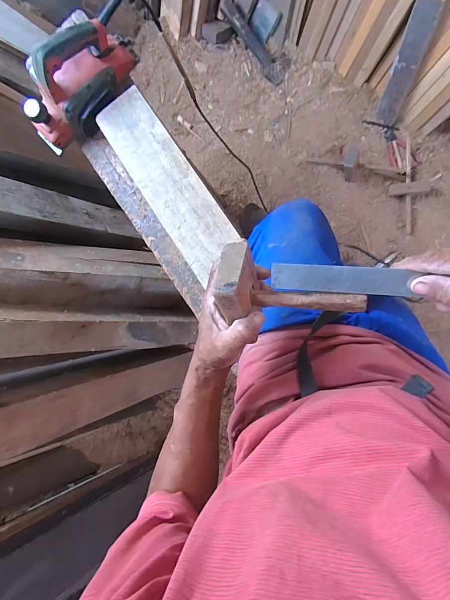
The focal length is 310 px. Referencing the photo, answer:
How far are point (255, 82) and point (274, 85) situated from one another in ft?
0.242

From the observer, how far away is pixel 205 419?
0.396 m

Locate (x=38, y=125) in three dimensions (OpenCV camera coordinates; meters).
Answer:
(-0.404, -0.377, 0.681)

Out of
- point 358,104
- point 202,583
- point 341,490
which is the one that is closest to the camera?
point 202,583

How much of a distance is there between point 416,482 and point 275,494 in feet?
0.368

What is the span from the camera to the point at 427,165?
114.9 cm

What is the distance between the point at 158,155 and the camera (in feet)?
2.111

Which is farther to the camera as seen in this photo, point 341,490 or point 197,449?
point 197,449

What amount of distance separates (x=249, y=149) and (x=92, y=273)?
0.840m

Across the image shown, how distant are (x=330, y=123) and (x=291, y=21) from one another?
37.5 centimetres

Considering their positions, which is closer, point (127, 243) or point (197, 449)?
point (197, 449)

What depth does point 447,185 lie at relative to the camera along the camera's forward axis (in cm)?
113.2

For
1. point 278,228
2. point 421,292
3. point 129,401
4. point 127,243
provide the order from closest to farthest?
point 421,292
point 278,228
point 129,401
point 127,243

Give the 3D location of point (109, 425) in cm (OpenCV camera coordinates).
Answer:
(-33.8, 36.5, 91.8)

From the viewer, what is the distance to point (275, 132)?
1244mm

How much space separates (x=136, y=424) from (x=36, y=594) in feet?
1.524

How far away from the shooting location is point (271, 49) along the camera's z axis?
3.947 feet

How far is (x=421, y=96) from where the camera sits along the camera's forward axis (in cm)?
104.9

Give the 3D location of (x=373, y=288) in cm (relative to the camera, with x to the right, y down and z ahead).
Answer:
(15.0, -1.2, 31.9)

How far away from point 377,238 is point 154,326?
89.4cm

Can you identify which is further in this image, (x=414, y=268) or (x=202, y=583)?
(x=414, y=268)

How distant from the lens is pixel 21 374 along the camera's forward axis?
65.7 centimetres

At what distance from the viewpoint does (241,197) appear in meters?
1.276
